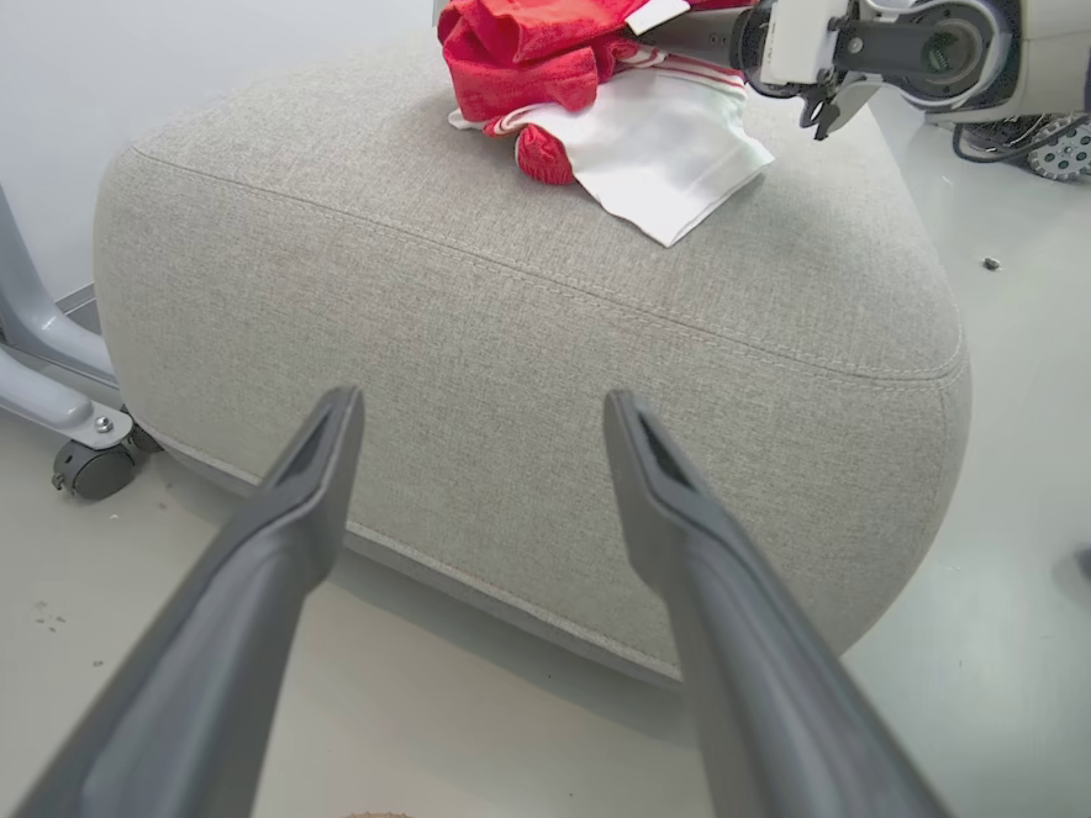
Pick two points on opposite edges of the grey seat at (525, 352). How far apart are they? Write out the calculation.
Real size ≈ 51.1 cm
Edge pixels: (94, 278), (965, 429)
Size in the image = √((965 − 94)² + (429 − 278)²) = 884 px
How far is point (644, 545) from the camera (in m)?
0.089
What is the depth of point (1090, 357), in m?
0.990
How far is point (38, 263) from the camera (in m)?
0.609
